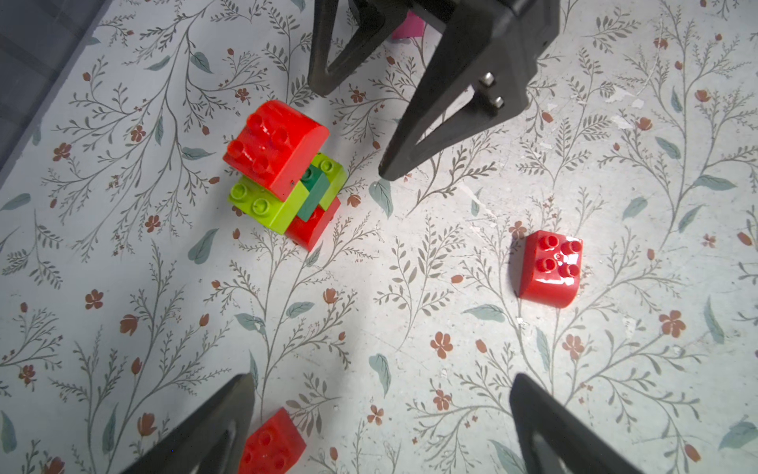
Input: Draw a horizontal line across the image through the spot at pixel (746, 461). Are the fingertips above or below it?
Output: Above
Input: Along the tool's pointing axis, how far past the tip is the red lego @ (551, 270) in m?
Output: 0.094 m
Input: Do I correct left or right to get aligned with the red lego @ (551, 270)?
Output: Right
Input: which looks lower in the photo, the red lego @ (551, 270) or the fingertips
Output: The fingertips
